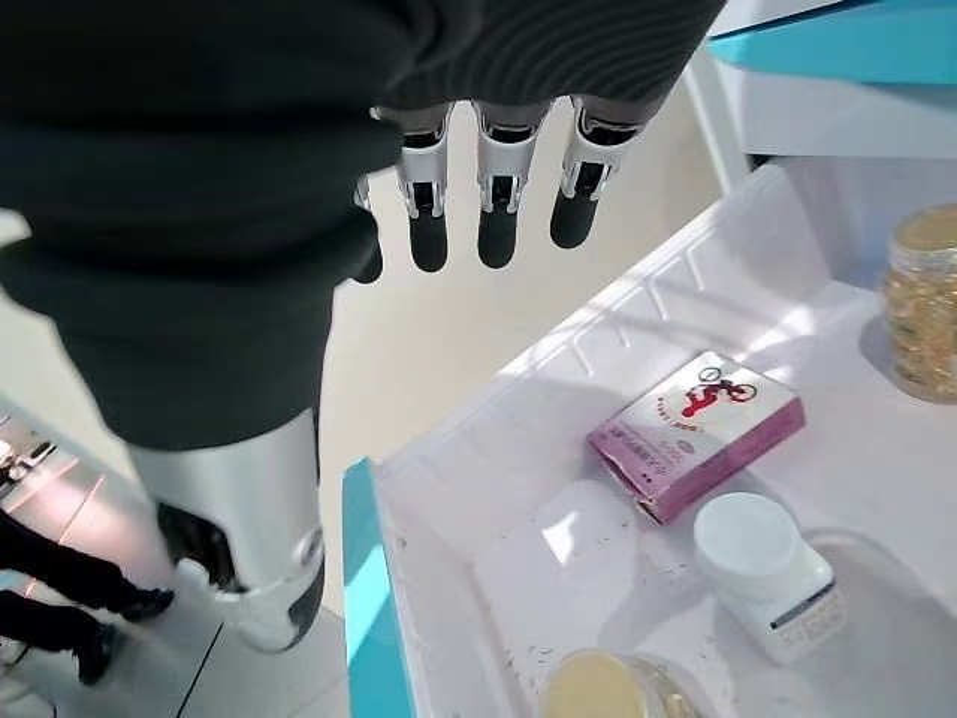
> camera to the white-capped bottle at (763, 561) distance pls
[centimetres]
~17.4 cm.
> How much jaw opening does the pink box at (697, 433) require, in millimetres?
~76 mm.
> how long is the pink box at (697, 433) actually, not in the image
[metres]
~0.108 m.
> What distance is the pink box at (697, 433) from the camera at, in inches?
~11.1 in.
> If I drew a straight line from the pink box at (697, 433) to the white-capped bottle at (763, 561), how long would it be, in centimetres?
~11.5 cm.
